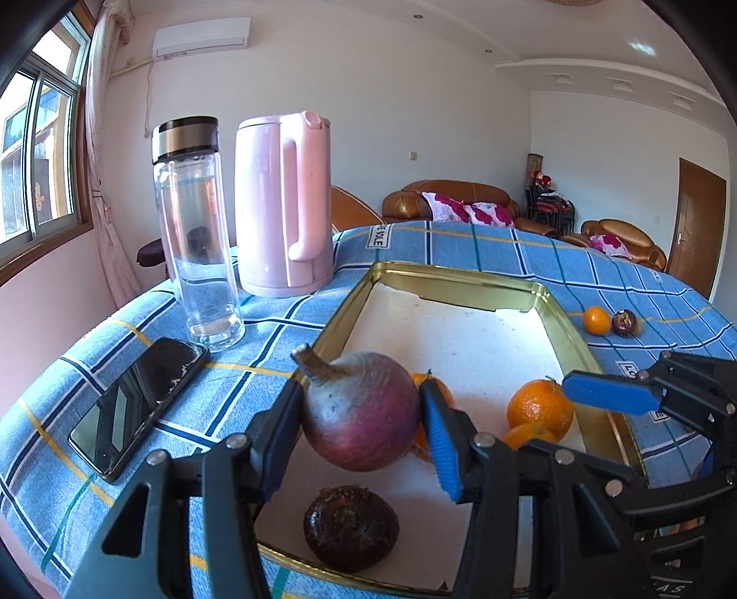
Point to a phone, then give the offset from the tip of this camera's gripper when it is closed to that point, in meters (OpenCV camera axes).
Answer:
[137, 405], offset (-0.178, 0.038, 0.035)

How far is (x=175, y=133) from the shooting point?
0.507 ft

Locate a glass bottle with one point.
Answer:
(197,230)

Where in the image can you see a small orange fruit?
[597,320]

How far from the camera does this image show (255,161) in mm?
274

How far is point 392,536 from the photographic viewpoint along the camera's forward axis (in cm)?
9.1

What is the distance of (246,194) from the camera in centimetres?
29.8

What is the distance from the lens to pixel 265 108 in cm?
176.8

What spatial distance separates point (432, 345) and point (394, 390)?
155 mm

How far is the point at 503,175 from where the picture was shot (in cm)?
330.4

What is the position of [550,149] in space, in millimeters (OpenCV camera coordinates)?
(2994, -2618, 3104)

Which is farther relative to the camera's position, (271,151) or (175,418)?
(271,151)

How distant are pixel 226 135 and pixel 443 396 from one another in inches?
96.96

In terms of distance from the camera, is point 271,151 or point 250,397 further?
point 271,151

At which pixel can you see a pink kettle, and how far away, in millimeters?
(283, 202), 291 millimeters

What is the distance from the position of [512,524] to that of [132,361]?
1.008 ft

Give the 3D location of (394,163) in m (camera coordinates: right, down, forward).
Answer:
(0.353, -1.539, 2.558)

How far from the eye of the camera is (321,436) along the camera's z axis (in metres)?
0.10

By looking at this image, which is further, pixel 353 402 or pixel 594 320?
pixel 594 320

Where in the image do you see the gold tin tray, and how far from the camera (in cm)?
(461, 276), 29.4 cm

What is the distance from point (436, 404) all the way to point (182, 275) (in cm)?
22.7

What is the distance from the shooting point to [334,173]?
92.11 inches

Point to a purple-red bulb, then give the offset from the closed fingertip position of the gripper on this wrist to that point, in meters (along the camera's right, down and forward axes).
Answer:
[361, 414], offset (0.001, -0.001, -0.038)
